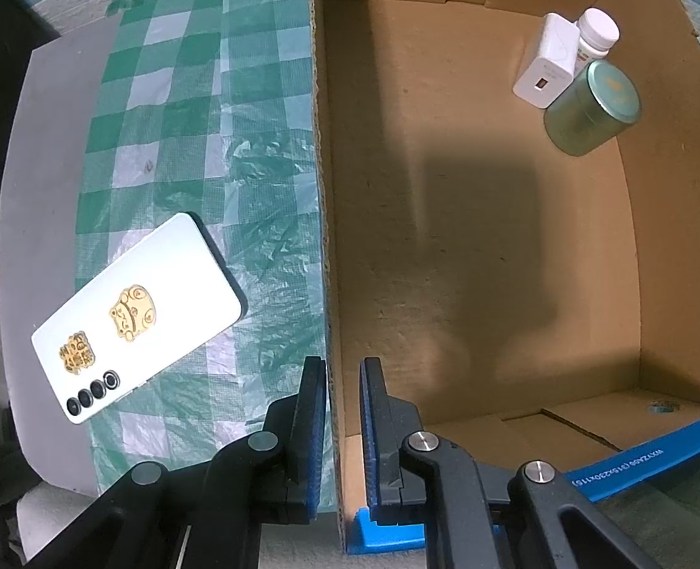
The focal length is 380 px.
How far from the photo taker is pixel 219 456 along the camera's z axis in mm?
73

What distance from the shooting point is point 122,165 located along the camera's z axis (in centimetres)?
21.4

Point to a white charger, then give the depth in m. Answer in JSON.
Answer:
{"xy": [546, 62], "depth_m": 0.175}

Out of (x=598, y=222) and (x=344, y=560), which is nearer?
(x=598, y=222)

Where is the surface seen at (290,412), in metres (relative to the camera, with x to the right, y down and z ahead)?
(-0.015, 0.033, 0.094)

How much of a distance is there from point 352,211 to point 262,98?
0.314 feet

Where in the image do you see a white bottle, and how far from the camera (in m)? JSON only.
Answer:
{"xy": [596, 35], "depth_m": 0.168}

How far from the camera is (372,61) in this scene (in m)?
0.22

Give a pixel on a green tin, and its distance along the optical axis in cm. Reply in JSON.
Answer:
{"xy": [592, 109], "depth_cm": 16.8}

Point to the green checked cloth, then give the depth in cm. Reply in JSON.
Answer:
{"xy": [192, 112], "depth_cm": 21.7}

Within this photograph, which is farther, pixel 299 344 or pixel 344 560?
pixel 344 560

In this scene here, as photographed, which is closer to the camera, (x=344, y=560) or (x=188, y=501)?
(x=188, y=501)

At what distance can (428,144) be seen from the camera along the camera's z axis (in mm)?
218

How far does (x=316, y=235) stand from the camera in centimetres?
21.6

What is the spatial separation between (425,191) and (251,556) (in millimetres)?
203

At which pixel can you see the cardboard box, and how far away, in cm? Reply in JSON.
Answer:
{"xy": [465, 236], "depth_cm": 21.6}

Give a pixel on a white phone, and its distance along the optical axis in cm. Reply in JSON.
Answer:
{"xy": [137, 317], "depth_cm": 20.6}

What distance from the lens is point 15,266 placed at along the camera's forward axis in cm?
20.7

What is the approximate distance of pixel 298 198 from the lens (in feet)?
0.71

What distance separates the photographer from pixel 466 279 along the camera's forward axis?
0.21 m

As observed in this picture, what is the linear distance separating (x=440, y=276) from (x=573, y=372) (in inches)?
4.49

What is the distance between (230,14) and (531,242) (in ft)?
0.87

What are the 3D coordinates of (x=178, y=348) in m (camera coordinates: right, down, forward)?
(-0.102, 0.039, 0.207)
